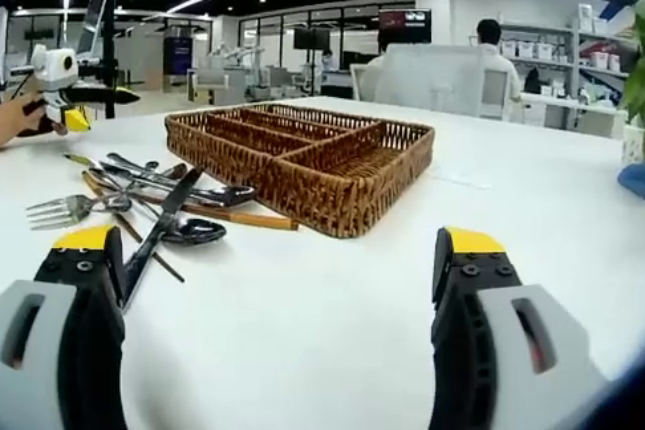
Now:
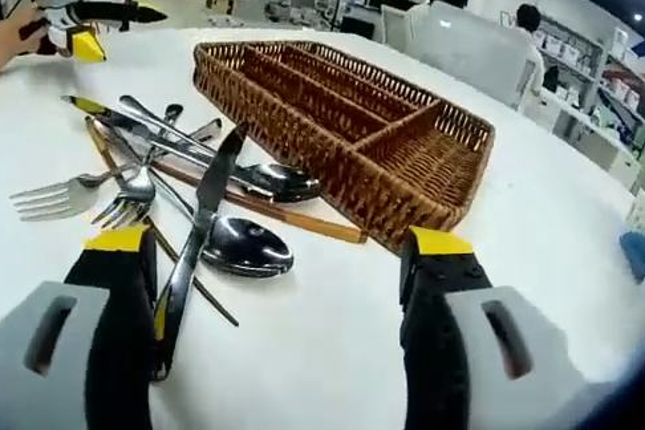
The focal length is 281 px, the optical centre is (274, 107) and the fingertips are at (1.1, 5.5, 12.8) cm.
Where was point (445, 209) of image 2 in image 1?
[350, 181]
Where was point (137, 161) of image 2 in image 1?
[120, 191]
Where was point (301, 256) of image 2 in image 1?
[241, 240]
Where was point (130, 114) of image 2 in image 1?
[115, 164]
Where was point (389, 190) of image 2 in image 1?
[303, 179]
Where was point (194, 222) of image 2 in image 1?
[158, 220]
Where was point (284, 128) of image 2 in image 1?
[230, 159]
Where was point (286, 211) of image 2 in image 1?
[229, 212]
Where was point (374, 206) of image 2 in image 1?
[300, 198]
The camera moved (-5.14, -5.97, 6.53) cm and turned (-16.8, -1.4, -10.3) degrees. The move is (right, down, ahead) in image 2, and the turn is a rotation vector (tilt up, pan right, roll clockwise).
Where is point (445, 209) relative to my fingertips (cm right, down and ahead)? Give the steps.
Same point in image 1: (350, 181)
Lens distortion: too large to triangulate
Estimated depth ~ 14.3 cm
Right of the camera ~ 10.6 cm
Down from the camera ~ 6.3 cm
From the fingertips = (right, down, depth) - fingertips = (10.6, 6.3, 14.3) - (1.1, 5.5, 12.8) = (9.5, 0.8, 1.5) cm
Would the fingertips close on that exact spot? no
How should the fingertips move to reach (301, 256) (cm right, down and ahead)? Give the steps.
Same point in image 1: (241, 240)
Lens distortion: large, but it mostly cancels out here
Without the rotation = (241, 240) rotated by (16.8, 1.4, 10.3) degrees = (236, 143)
Parallax in y = 143 - 256 = -113 px
Pixels from centre = 143 - 107 = 36 px
Depth = (focal length * move down - pixels from centre * move ahead) / parallax = (281 * (-5.97) - 36 * 6.53) / (-113) = (-1677.57 - 235.08) / (-113) = -1912.65 / (-113) = 16.9 cm
Right of the camera ~ 1.8 cm
Down from the camera ~ 10.0 cm
From the fingertips = (right, down, depth) - fingertips = (1.8, 10.0, 16.9) - (1.1, 5.5, 12.8) = (0.7, 4.5, 4.1) cm
Would the fingertips close on that exact spot? no
